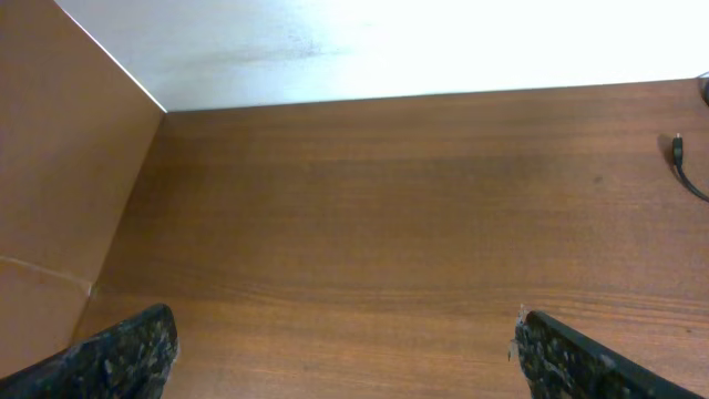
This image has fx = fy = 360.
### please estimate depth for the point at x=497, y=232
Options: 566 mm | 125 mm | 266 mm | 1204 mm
566 mm

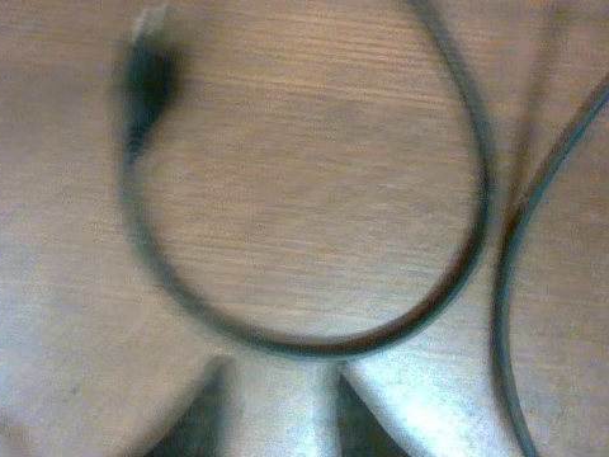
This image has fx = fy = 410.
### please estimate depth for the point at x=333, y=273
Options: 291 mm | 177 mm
177 mm

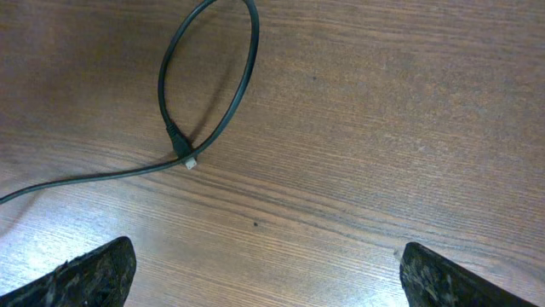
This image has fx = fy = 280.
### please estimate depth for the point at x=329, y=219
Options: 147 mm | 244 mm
244 mm

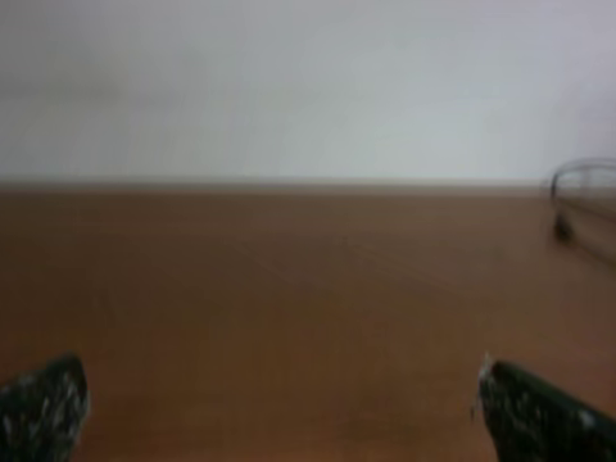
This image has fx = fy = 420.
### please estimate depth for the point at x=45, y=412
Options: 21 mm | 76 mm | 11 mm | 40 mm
76 mm

